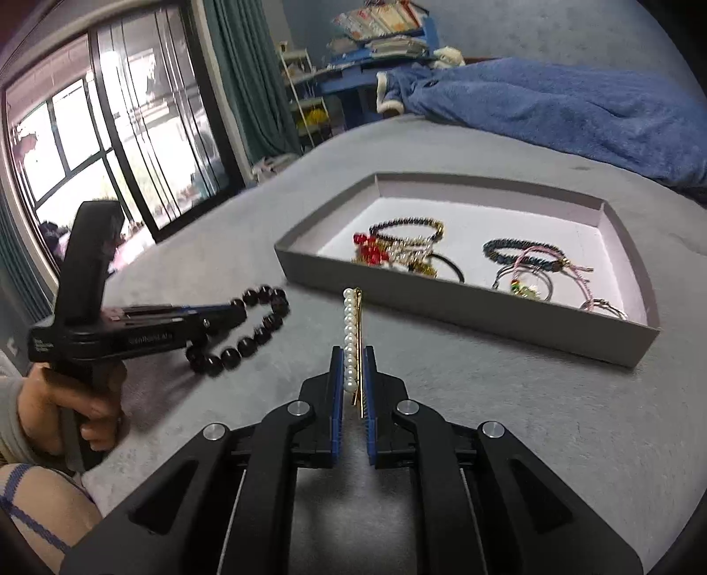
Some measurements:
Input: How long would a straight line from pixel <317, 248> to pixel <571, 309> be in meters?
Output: about 0.22 m
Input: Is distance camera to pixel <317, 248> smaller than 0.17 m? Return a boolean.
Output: false
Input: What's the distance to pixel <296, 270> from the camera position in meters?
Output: about 0.22 m
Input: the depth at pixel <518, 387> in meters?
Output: about 0.12 m
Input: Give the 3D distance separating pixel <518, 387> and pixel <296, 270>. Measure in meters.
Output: about 0.18 m
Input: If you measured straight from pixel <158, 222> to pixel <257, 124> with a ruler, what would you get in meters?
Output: about 1.07 m
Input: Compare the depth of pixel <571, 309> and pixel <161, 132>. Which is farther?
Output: pixel <161, 132>
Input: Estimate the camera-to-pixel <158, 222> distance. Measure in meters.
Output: about 1.71 m
